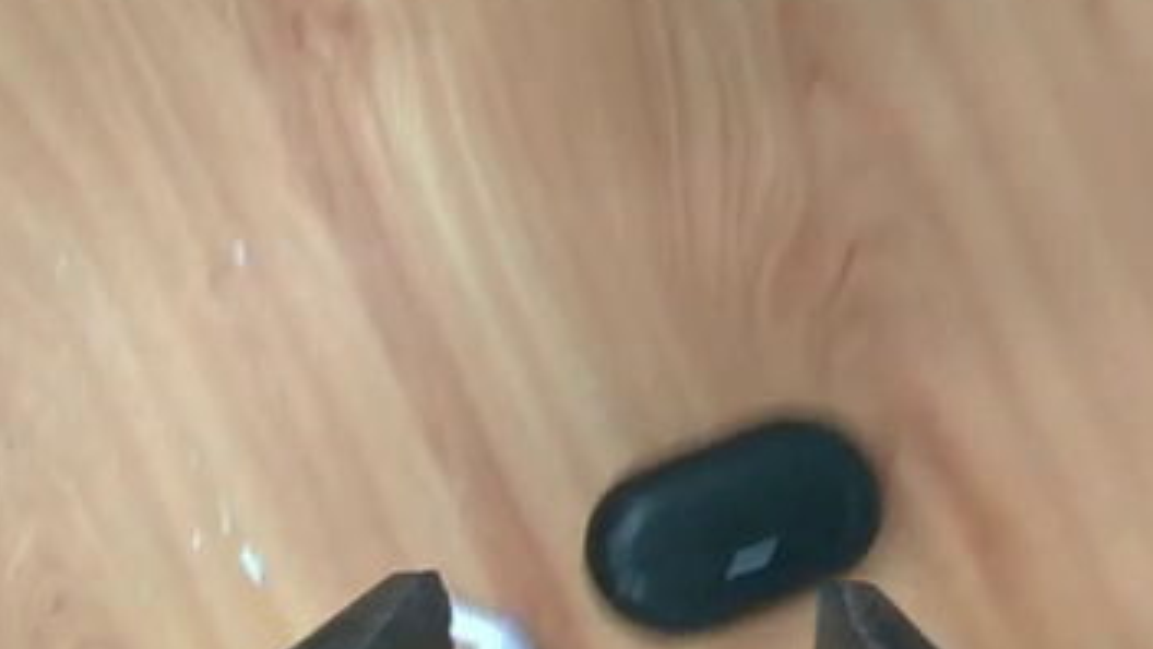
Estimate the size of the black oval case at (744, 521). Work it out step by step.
Actual span ~ 6.5 cm
Endpoints: (594, 583), (873, 468)
Span in the image = sqrt((873 - 594)**2 + (583 - 468)**2) = 302 px
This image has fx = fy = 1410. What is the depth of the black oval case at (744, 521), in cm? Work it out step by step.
Distance = focal length * actual span / span in the image = 1410 * 6.5 / 302 = 30.3 cm
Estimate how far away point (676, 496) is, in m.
0.30
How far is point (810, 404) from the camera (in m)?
0.32
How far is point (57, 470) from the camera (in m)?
0.32
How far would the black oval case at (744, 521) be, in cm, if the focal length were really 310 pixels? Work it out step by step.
Distance = focal length * actual span / span in the image = 310 * 6.5 / 302 = 6.7 cm
